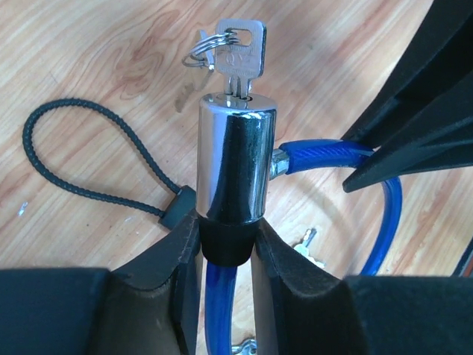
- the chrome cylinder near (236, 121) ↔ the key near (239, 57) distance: 0.023 m
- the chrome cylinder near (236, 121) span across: 0.025 m
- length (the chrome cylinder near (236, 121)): 0.042 m
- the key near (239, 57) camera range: 0.105 m
